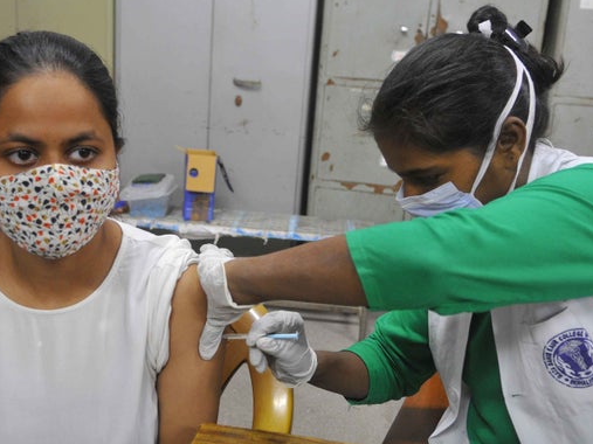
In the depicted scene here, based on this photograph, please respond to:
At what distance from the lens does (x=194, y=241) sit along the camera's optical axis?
12.2ft

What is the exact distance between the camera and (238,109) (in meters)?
3.76

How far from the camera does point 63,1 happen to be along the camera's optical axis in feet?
12.0

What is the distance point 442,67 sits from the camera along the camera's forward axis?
1.07 metres

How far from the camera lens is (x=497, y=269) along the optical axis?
87cm

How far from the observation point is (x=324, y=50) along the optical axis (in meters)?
3.70

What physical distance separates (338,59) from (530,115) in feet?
8.85

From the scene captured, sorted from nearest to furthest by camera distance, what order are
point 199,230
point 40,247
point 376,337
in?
point 40,247 < point 376,337 < point 199,230

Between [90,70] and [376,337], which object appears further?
[376,337]

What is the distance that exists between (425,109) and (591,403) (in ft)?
1.75

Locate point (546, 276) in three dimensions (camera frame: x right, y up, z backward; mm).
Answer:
(344, -75, -890)

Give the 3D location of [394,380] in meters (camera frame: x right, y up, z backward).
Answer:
(0.21, -0.34, -1.39)

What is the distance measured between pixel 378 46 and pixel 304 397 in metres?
2.03

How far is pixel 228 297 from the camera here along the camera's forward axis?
3.22 feet

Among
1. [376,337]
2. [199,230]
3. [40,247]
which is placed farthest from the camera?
[199,230]

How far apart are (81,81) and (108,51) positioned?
2823 millimetres

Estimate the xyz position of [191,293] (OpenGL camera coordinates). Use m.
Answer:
(-0.19, -0.13, -1.13)

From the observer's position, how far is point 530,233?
0.88 meters

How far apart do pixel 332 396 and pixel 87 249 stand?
1873 mm

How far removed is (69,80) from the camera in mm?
1041

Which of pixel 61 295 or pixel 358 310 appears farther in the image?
pixel 358 310

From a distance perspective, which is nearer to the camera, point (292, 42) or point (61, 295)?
point (61, 295)

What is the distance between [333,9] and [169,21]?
0.94 metres
